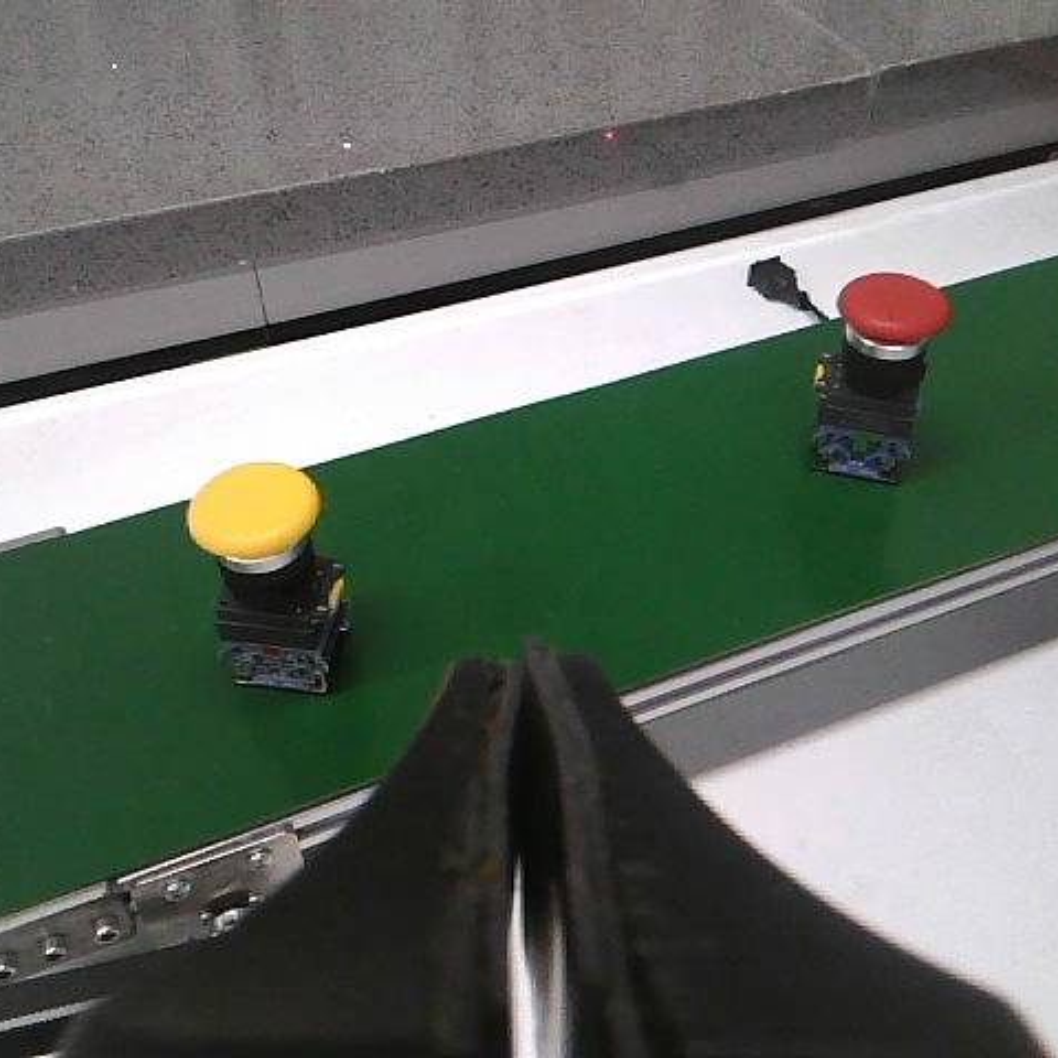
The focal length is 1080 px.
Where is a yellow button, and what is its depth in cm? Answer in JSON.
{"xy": [256, 508], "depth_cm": 31.7}
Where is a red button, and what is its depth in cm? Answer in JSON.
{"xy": [889, 307], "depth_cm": 37.7}
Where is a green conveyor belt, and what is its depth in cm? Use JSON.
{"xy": [51, 732], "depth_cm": 35.3}
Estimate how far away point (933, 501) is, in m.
0.413
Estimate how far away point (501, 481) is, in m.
0.431
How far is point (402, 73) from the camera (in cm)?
64.5
